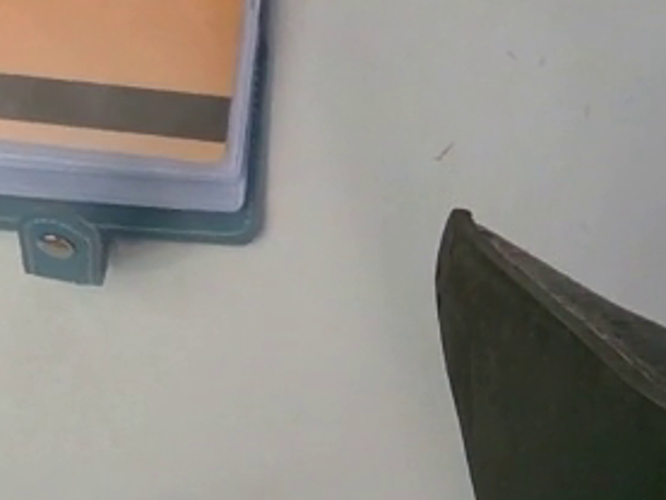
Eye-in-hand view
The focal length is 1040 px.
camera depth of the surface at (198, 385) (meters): 0.30
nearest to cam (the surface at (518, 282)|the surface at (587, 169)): surface at (518, 282)
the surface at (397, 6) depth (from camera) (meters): 0.30
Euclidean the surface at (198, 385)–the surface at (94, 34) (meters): 0.10
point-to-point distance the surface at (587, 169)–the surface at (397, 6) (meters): 0.07
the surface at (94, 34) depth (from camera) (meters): 0.28
